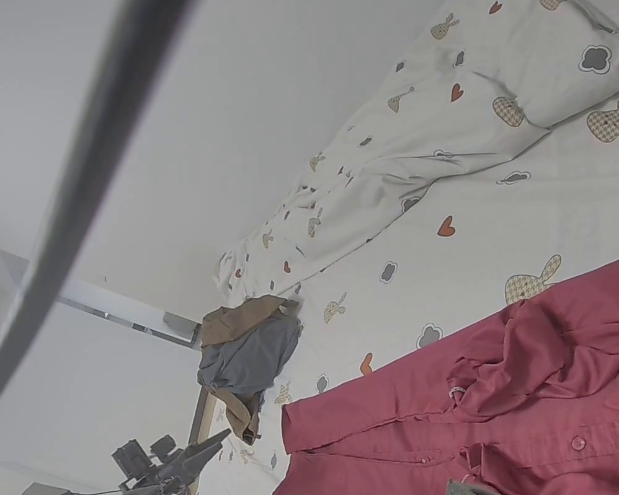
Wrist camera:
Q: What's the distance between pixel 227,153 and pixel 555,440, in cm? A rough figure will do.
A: Around 134 centimetres
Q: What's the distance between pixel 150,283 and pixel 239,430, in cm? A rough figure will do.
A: Around 168 centimetres
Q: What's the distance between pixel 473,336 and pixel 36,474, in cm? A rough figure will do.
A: Around 367 centimetres
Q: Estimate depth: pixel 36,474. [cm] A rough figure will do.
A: Around 190 centimetres
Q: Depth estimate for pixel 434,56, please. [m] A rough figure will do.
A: Around 0.74 metres
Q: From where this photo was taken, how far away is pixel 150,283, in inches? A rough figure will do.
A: Around 86 inches
